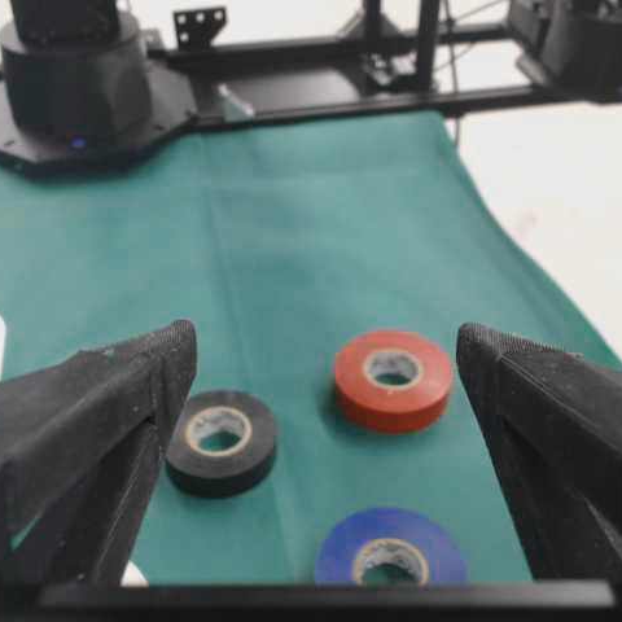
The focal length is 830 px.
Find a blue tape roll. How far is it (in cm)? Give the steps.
Position in the image: (377, 537)
Edge pixels: (322, 546), (455, 546)
Span in the image = 455 − 322 = 133 px
True span ≈ 6.7 cm
Distance = focal length × true span / span in the image = 830 × 6.7 / 133 = 41.8 cm
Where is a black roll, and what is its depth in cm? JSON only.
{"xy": [230, 472], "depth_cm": 45.0}
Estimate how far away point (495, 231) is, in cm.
66.6
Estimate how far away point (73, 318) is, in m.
0.57
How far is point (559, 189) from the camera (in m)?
2.16
